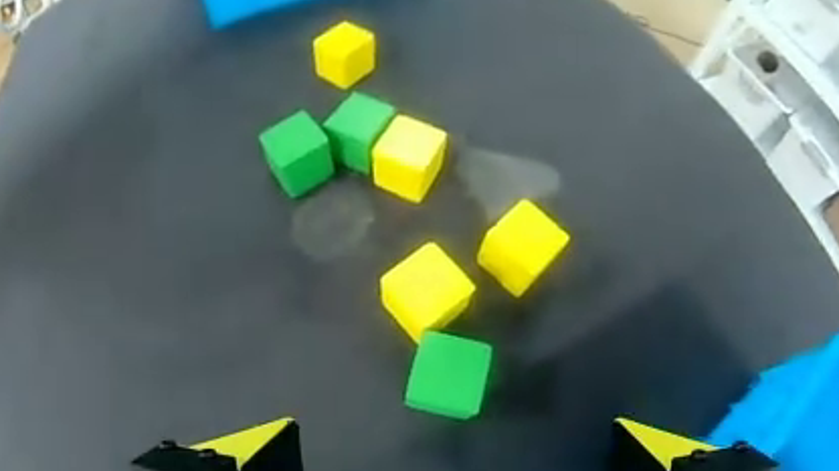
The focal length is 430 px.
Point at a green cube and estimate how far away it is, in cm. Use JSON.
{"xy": [449, 366], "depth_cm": 16.7}
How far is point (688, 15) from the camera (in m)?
1.709
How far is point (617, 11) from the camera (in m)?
0.353
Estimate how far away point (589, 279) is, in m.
0.227
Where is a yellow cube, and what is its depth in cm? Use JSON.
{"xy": [427, 290], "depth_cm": 17.9}
